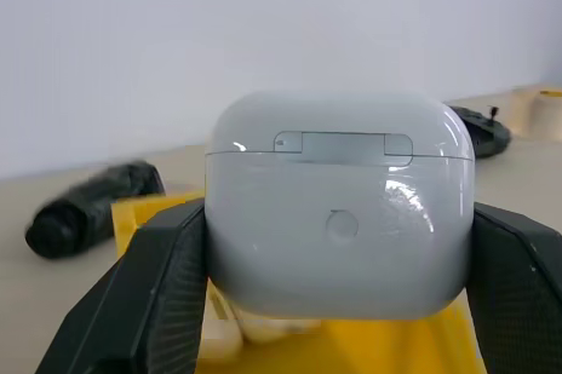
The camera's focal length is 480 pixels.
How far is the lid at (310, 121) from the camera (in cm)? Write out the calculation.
Actual span ≈ 4.7 cm
Edges: (218, 120), (463, 125)
Span in the image = √((463 − 218)² + (125 − 120)²) = 245 px
Depth = focal length × actual span / span in the image = 480 × 4.7 / 245 = 9.2 cm
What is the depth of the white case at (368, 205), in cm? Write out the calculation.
Actual span ≈ 5.0 cm
Edges: (206, 205), (472, 205)
Span in the image = 472 − 206 = 266 px
Depth = focal length × actual span / span in the image = 480 × 5.0 / 266 = 9.0 cm
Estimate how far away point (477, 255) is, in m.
0.090
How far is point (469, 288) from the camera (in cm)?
9.4
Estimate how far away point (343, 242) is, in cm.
8.8
